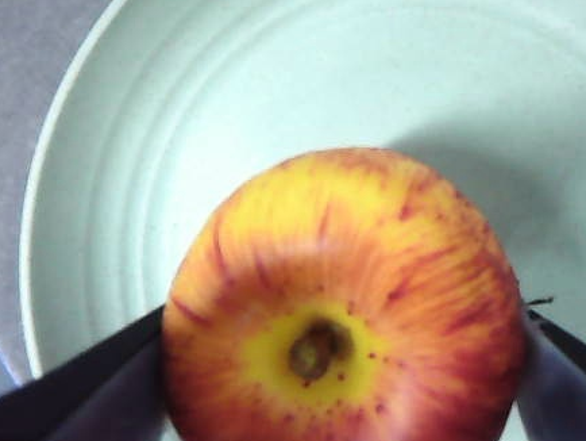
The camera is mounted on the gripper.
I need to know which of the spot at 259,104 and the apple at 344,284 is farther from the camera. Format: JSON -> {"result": "spot at 259,104"}
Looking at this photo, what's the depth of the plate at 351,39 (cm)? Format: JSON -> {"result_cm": 16.6}
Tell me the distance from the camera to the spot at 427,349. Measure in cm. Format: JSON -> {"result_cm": 9.8}
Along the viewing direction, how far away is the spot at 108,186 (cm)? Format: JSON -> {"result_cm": 18.3}
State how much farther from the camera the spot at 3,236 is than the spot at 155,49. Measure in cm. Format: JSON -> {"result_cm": 3.5}
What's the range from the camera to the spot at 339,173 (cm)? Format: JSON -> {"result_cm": 10.5}
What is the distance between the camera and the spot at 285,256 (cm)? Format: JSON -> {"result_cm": 10.1}
